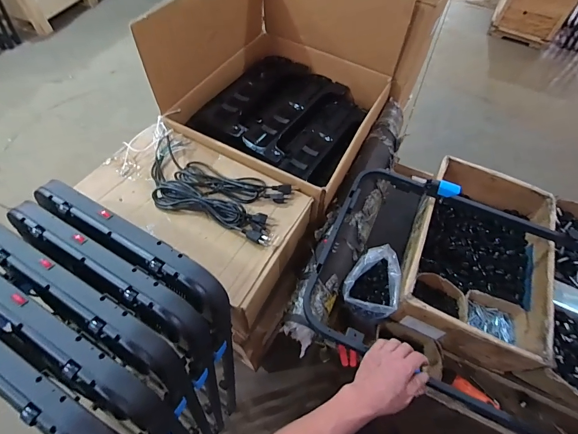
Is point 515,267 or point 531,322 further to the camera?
point 515,267

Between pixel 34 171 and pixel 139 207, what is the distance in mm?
1762

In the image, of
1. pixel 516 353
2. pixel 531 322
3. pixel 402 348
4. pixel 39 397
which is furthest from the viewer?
pixel 531 322

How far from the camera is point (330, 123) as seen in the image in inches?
43.96

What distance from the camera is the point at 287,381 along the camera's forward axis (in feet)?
4.79

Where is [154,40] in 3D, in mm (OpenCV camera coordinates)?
(-331, -436, 785)

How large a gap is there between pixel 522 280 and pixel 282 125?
0.84 meters

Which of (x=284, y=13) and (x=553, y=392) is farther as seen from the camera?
(x=284, y=13)

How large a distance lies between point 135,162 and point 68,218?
0.29 m

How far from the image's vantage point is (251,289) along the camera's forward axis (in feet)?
2.32

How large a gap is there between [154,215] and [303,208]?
0.37 meters

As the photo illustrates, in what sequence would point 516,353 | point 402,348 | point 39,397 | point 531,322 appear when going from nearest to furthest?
point 39,397 → point 402,348 → point 516,353 → point 531,322

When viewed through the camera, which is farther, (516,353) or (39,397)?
(516,353)

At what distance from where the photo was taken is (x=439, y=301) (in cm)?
89.3

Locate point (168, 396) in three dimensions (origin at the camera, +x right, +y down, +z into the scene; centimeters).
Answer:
(-22.2, 32.9, 61.8)

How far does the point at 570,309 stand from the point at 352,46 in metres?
1.02

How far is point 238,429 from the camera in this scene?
1.37 metres

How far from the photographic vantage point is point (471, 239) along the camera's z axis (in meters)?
1.02

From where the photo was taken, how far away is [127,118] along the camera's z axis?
230.0 cm

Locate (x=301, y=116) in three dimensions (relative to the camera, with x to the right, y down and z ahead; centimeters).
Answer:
(4.3, -33.6, 105.4)

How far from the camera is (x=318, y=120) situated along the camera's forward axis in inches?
42.88

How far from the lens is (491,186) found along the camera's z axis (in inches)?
39.88

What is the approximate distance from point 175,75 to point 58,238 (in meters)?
0.53
